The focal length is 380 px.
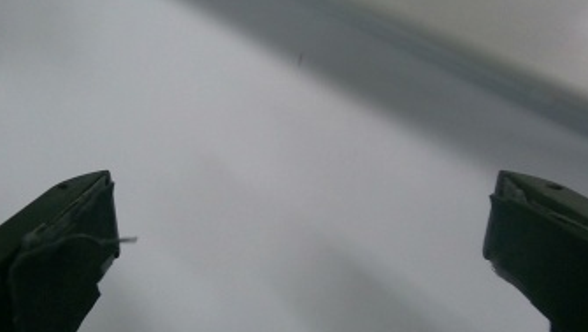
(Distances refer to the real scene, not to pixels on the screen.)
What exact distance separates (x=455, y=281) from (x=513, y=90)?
0.092m

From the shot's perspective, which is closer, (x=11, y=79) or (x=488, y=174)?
(x=488, y=174)

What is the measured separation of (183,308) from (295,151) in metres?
0.076

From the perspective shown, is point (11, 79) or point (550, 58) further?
point (11, 79)

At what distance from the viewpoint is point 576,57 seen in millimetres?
164

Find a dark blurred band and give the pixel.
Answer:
(387, 57)

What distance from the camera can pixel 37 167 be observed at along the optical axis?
167mm

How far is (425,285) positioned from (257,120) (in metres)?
0.096

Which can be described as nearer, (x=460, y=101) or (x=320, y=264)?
(x=320, y=264)

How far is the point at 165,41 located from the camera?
0.670 feet

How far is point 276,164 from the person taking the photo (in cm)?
16.1

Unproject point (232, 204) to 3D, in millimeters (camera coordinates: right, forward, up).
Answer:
(-25, 153, -16)

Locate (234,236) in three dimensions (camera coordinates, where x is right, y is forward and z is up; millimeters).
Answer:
(-23, 146, -27)

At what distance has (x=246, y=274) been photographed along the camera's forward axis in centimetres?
13.9

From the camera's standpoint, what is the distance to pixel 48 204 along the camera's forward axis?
0.070 m

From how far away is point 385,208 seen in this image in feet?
0.488

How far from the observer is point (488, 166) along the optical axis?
15.5 cm

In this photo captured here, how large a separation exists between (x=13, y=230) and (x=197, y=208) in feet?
0.302
